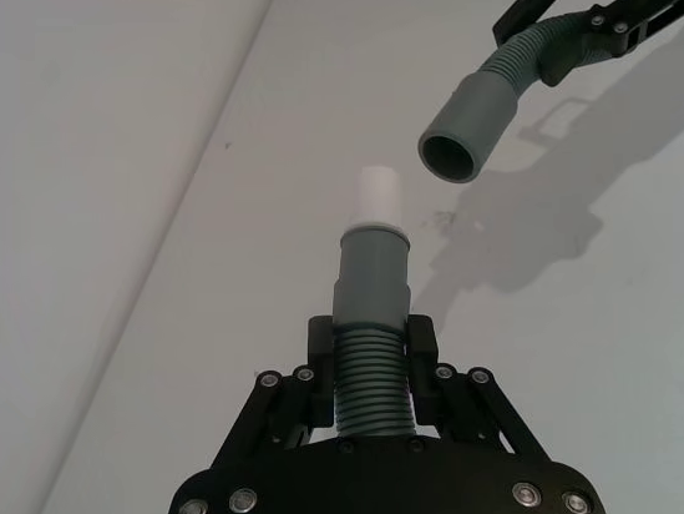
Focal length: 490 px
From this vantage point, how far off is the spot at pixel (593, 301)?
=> Roughly 29.4 centimeters.
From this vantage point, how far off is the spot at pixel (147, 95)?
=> Roughly 53.4 centimeters.
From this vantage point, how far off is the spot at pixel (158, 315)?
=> Roughly 45.8 centimeters.
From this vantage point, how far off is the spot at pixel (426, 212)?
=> Roughly 37.5 centimeters.
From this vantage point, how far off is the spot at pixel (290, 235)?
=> Roughly 42.9 centimeters.
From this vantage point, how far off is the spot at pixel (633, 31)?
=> Roughly 19.3 centimeters.
